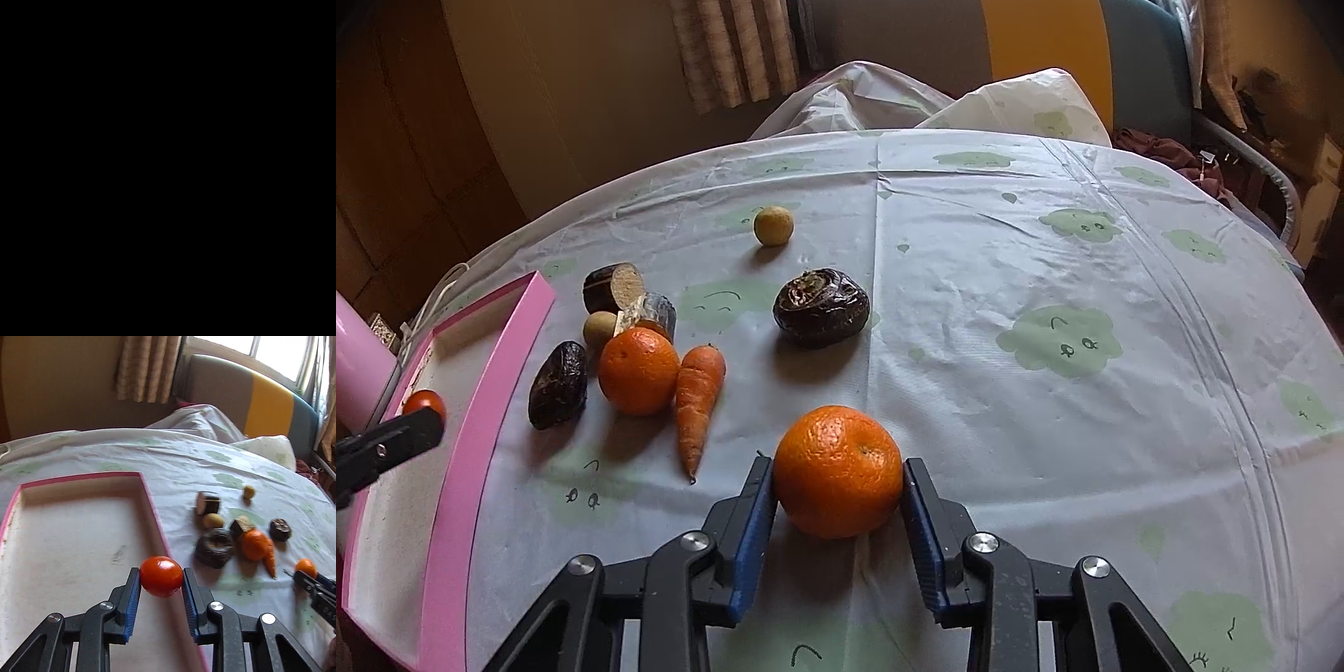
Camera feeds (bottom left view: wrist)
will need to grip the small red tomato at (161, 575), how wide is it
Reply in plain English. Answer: It's about 2.7 centimetres across.
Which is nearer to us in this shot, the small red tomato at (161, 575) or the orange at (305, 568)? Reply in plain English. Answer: Pretty sure it's the small red tomato.
